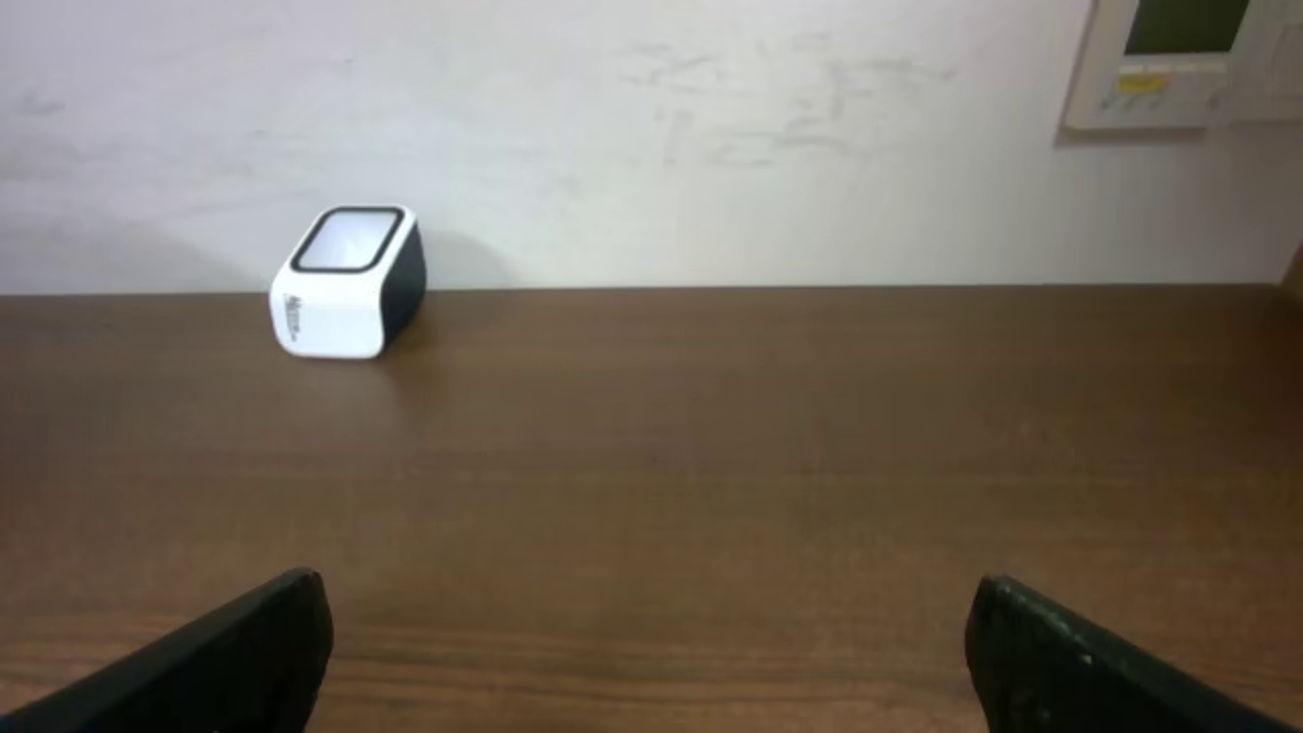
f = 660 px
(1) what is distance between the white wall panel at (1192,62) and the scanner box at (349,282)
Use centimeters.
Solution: roughly 69.4 cm
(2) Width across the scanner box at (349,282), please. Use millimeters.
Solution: I'd estimate 117 mm.
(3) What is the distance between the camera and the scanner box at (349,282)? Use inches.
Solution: Close to 19.6 in.
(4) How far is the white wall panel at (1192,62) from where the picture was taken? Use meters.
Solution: About 0.532 m.
